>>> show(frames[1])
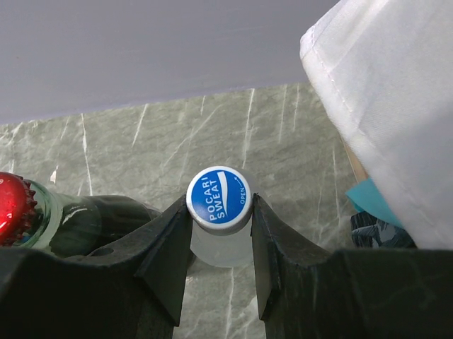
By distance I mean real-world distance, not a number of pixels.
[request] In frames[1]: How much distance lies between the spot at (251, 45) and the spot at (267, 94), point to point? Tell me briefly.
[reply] They're about 7.8 centimetres apart.
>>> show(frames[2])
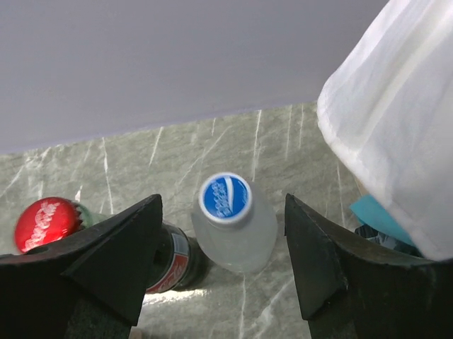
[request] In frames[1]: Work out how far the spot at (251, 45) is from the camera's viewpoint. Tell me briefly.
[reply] Estimated at 32.4 centimetres.
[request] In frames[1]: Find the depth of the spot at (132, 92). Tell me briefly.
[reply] It's roughly 37.1 centimetres from the lens.
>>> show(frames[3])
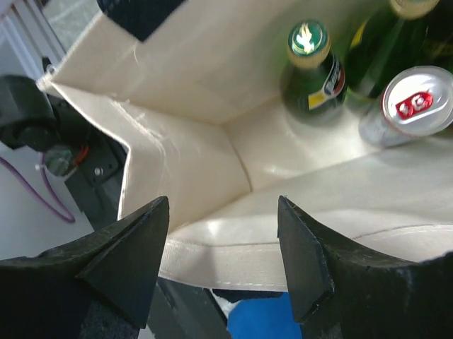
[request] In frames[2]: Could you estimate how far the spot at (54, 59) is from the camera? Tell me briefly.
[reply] The spot at (54, 59) sits about 29.5 centimetres away.
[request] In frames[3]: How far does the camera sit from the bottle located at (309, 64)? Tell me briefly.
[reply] That's 18.8 centimetres.
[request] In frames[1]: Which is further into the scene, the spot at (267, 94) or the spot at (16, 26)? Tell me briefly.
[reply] Farther: the spot at (267, 94)
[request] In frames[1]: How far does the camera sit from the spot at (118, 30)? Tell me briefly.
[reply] Close to 28.0 centimetres.
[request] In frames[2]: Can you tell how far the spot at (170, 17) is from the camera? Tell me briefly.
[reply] 27.0 centimetres.
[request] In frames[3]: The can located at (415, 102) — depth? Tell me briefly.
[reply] Approximately 20.7 centimetres.
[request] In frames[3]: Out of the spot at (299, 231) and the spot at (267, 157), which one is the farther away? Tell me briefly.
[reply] The more distant is the spot at (267, 157).
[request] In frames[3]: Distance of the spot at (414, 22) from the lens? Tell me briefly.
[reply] Depth: 18.6 centimetres.
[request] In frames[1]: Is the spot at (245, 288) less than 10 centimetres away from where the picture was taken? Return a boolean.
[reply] False
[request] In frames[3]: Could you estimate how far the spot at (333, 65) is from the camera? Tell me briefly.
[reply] Somewhere near 22.4 centimetres.
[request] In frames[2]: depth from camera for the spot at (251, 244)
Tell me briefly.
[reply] 18.4 centimetres, roughly.
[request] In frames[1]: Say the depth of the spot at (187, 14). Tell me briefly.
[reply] Close to 27.4 centimetres.
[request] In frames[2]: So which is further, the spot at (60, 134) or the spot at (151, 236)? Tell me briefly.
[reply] That's the spot at (60, 134).
